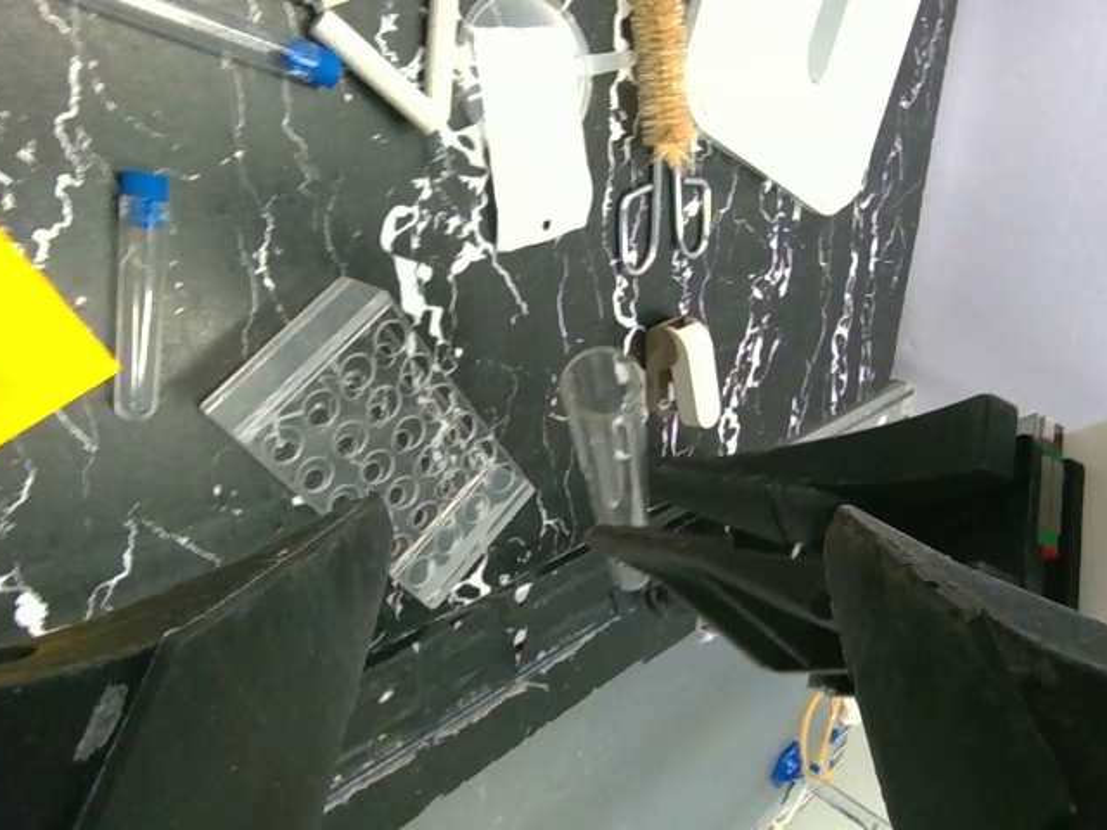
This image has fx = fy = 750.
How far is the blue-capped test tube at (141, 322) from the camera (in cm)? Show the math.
Actual size ≈ 8.3 cm
Endpoints: (140, 419), (144, 172)
Apparent size = √((144 - 140)² + (419 - 172)²) = 247 px
Depth = focal length · actual size / apparent size = 750 · 8.3 / 247 = 25.2 cm
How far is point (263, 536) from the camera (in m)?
0.314
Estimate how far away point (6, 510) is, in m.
0.244
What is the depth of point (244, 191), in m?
0.267
